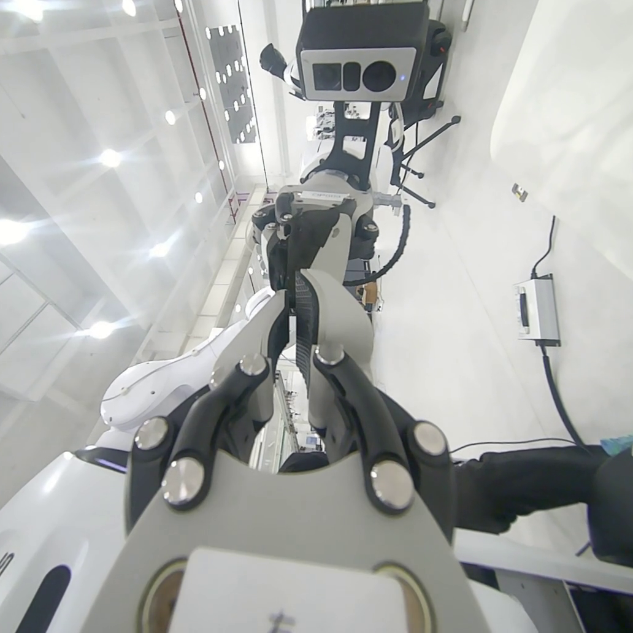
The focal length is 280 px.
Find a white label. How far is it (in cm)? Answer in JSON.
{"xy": [230, 591], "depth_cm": 4.4}
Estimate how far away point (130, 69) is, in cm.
425.5
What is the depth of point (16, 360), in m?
3.29
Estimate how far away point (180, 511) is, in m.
0.06
